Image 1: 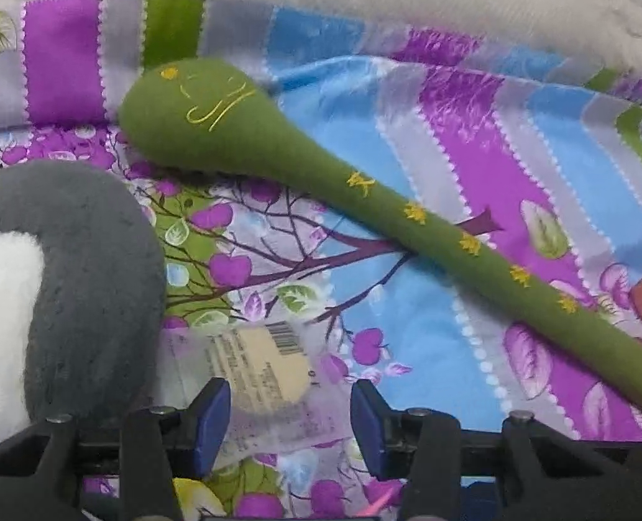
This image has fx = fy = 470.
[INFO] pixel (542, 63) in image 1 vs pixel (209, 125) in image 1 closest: pixel (209, 125) in image 1
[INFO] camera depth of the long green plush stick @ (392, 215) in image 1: 29.0 centimetres
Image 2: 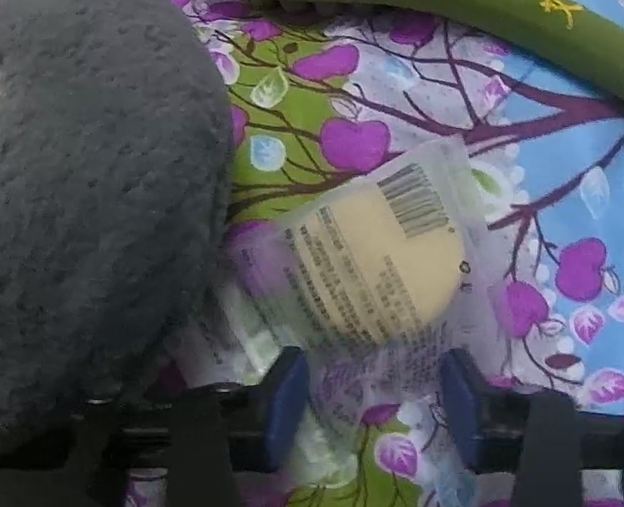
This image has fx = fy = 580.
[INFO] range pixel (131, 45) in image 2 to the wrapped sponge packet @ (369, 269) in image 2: 9.4 centimetres
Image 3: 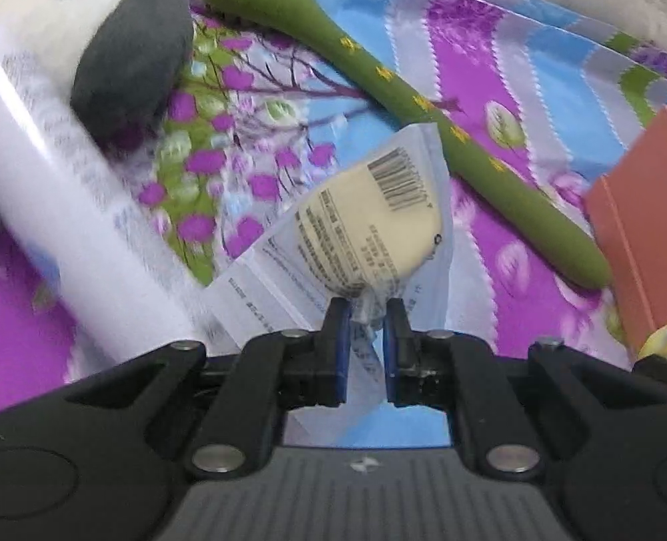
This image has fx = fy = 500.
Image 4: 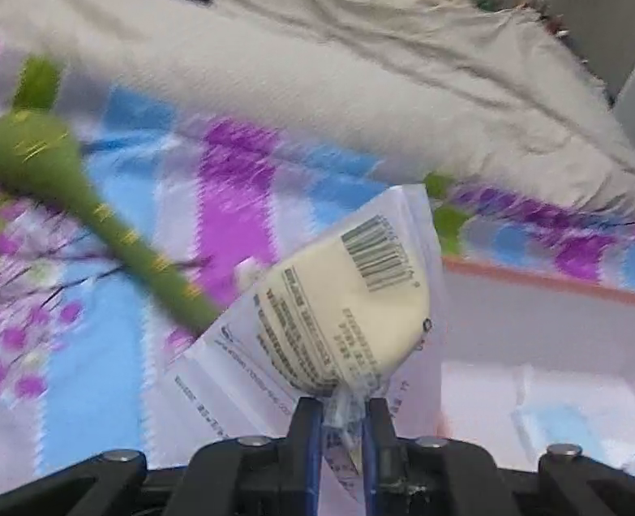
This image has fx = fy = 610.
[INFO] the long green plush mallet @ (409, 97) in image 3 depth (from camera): 37.3 centimetres
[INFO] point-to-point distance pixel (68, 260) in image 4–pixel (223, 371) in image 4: 40.4 centimetres
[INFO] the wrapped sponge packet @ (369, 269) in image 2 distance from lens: 17.3 centimetres
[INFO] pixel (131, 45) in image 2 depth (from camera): 13.4 centimetres
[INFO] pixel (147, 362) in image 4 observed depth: 46.9 centimetres
